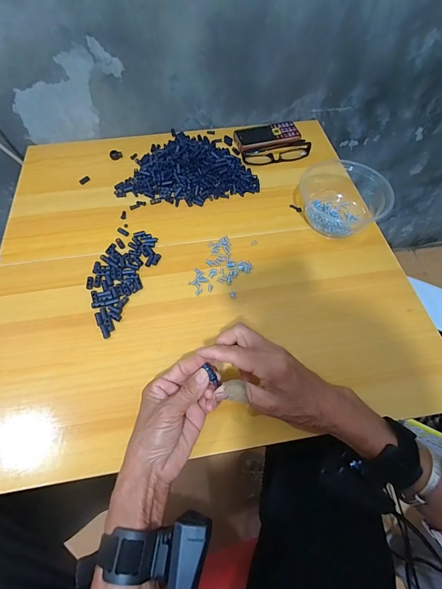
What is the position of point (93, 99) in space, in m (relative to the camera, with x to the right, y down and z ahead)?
(-0.235, -0.360, 0.562)

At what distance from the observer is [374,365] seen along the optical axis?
0.385 metres

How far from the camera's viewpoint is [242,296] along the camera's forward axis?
1.402 feet

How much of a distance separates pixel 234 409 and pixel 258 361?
0.098m

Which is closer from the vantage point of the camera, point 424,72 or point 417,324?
point 417,324

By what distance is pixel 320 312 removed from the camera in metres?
0.414

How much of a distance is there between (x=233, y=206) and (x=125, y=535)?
17.88 inches

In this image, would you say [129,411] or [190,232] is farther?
[190,232]

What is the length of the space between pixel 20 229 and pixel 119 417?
1.163 feet

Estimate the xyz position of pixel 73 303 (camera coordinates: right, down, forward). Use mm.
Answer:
(-202, 13, 416)

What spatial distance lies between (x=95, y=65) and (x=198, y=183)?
26.4cm

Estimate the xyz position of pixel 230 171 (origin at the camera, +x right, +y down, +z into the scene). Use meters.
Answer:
(0.017, -0.220, 0.543)

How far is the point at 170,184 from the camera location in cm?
53.0

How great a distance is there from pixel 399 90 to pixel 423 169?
0.845ft

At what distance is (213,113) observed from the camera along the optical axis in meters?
0.618

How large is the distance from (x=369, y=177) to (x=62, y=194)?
0.512 m

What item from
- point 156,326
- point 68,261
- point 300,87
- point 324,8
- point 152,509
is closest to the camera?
point 152,509

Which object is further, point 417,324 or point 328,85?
point 328,85

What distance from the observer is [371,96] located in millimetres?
636

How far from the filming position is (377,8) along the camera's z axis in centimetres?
51.6

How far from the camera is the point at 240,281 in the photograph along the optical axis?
438 mm

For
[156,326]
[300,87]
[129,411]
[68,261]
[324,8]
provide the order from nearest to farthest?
[129,411] → [156,326] → [68,261] → [324,8] → [300,87]

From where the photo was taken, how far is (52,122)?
584mm
